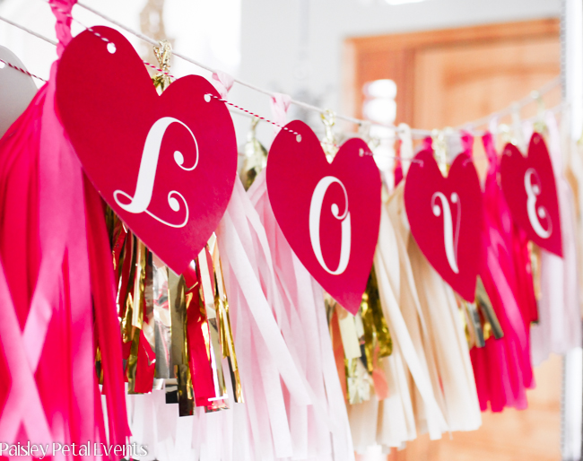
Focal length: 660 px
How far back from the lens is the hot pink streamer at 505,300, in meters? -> 0.812 m
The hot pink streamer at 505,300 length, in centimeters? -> 34.0 cm
